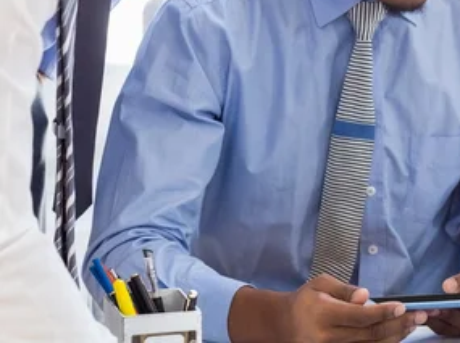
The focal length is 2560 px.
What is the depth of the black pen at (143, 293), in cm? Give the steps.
Edges: (131, 275), (152, 313)
Actual span parallel to the image plane ≈ 3.4 cm
Span in the image = √((152 - 131)² + (313 - 275)²) = 43 px
Distance from the camera = focal length × actual span / span in the image = 2560 × 3.4 / 43 = 202.4 cm
